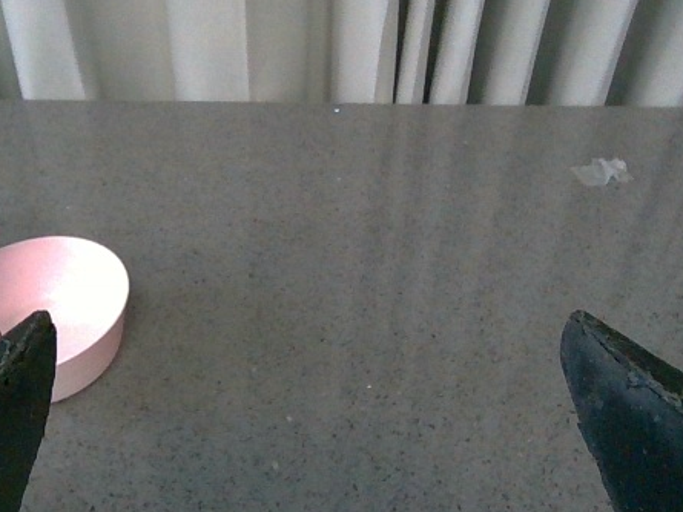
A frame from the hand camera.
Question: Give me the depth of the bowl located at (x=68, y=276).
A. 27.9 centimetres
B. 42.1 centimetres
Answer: B.

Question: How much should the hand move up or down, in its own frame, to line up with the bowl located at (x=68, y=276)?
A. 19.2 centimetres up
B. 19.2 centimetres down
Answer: B.

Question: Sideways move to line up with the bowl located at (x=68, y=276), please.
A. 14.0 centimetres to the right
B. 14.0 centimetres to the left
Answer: B.

